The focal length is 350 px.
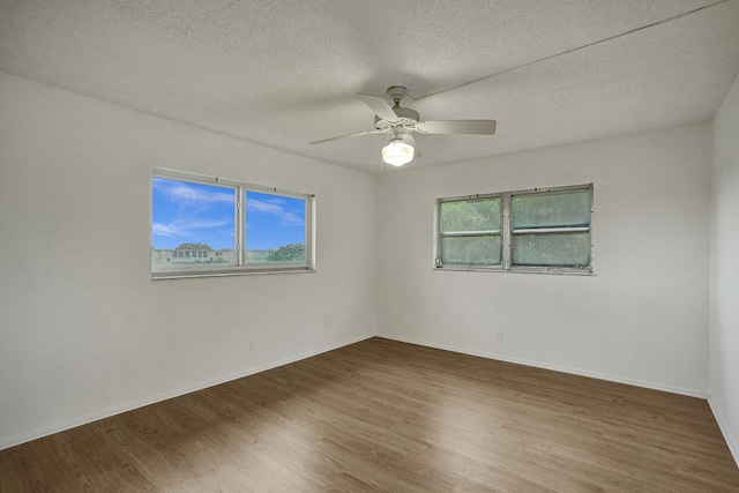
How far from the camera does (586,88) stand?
2.49 m

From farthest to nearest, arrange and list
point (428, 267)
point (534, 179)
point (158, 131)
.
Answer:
point (428, 267) > point (534, 179) > point (158, 131)

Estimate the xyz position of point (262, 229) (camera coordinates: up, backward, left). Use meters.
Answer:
(0.20, -4.06, 1.24)

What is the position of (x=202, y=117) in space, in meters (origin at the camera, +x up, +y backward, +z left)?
(1.14, -3.08, 1.47)

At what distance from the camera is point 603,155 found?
12.0ft

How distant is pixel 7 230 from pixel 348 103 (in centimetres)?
250

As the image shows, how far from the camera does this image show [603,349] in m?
3.64

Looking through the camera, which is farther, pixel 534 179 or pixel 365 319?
pixel 365 319

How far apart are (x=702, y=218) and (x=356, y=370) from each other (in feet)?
12.0

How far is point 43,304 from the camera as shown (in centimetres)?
249

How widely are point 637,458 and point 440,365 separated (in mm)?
2064

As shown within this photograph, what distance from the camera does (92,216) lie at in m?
2.71

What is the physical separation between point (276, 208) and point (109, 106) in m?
1.85

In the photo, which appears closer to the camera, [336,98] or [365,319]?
[336,98]

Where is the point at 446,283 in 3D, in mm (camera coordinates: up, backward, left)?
(-502, -4766, -1043)

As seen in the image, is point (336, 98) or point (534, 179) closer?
point (336, 98)

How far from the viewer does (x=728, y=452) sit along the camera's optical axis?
2.32 metres

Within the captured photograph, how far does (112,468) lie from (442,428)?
2.18m

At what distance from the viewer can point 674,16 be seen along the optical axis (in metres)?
1.73

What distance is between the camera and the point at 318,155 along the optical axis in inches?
169

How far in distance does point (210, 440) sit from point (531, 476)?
83.0 inches

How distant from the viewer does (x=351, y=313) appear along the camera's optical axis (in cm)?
508

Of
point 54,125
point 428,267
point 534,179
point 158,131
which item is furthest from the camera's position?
point 428,267
